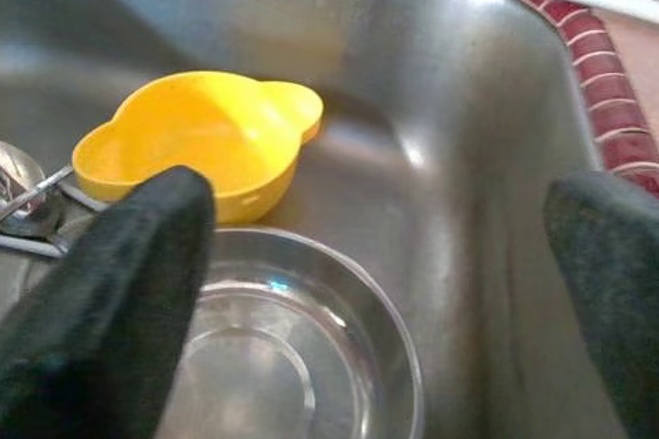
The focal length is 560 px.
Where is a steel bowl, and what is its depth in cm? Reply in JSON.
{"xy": [268, 363], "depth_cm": 27.1}
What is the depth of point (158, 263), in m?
0.076
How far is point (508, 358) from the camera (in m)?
0.228
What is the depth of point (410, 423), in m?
0.245
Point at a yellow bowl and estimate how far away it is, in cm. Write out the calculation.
Location: (200, 145)
Edges: (102, 123), (298, 161)
Size in pixels = √((298 − 102)² + (161 − 123)²) = 200 px
Real size ≈ 11.0 cm
Depth = focal length × real size ÷ size in pixels = 560 × 11.0 ÷ 200 = 30.8 cm
